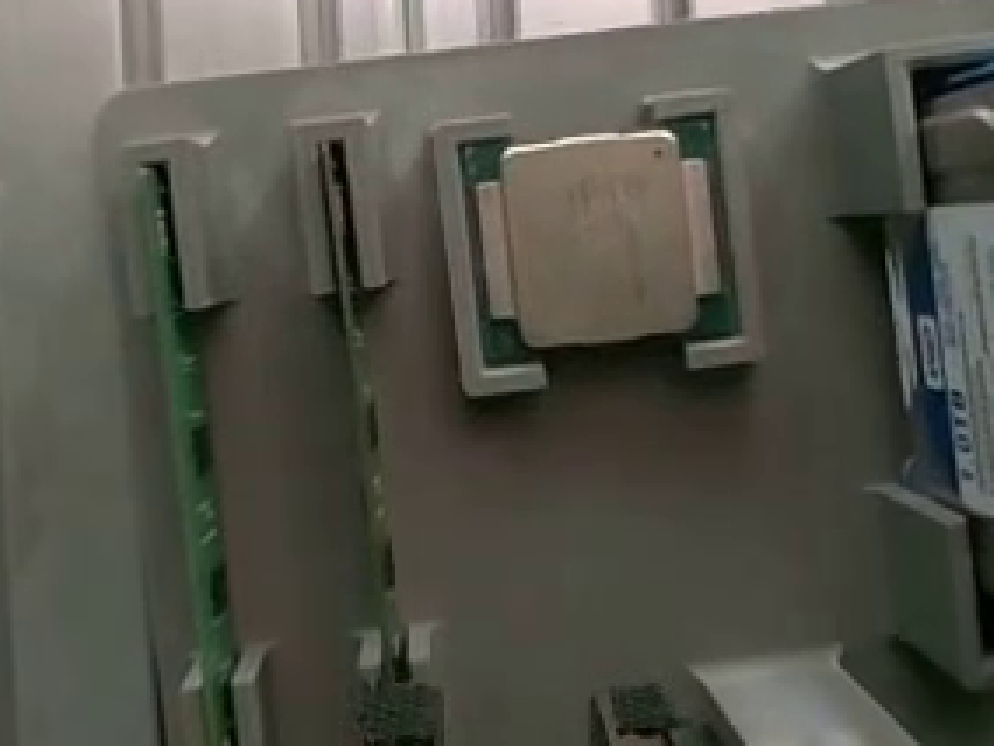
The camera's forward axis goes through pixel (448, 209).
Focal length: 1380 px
Hey, could you tell me where the square silver processor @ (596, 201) sits relative to the gripper camera? Give me x, y, z in mm, with the axes defined as x right, y down, z forward.
Answer:
31, -2, 289
